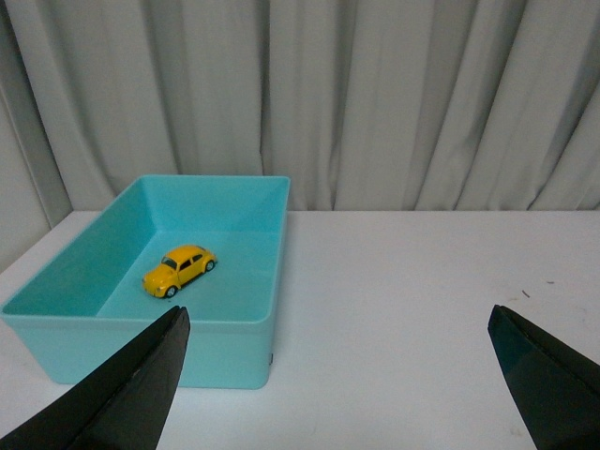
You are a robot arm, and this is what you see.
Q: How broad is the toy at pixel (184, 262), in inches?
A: About 1.8 in, judging by the image.
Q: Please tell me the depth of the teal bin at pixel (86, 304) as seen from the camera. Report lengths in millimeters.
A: Around 432 mm.
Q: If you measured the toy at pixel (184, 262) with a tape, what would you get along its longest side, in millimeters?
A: That's around 90 mm.
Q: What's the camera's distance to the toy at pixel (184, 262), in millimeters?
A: 464 mm.
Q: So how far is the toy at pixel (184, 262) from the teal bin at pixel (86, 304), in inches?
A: Just about 4.7 in.
